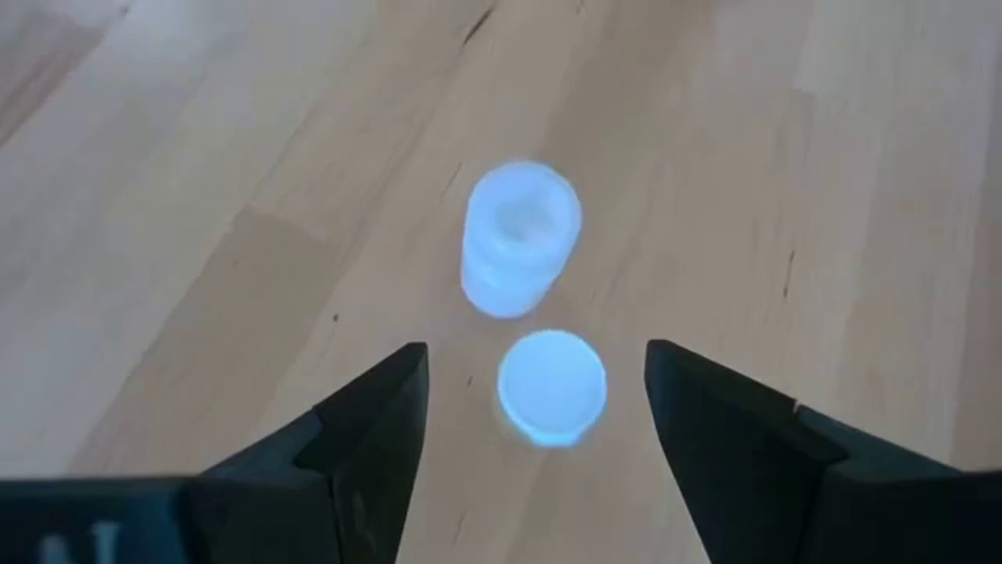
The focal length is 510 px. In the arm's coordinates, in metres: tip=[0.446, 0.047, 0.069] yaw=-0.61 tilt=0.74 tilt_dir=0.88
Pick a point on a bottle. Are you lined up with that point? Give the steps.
Bottle: pixel (551, 386)
Going straight down, the gripper lands at: (540, 373)
Offset right in the picture ≈ 0.002 m
Offset up in the picture ≈ -0.003 m
Picture right, in the arm's axes = (cos(yaw), sin(yaw)) = (cos(-0.61), sin(-0.61)) = (0.820, -0.573)
Picture up, in the arm's axes = (-sin(yaw), cos(yaw)) = (0.573, 0.820)
Move = offset right * picture right + offset up * picture up = 0.002 * (0.820, -0.573) + (-0.003) * (0.573, 0.820) = (0.000, -0.004) m
Goal = tip + move = (0.446, 0.047) + (0.000, -0.004) = (0.446, 0.043) m
Length of the move = sqrt(0.000^2 + (-0.004)^2) = 0.004 m
Lined up (within 0.02 m)? 0.004 < 0.02, so yes
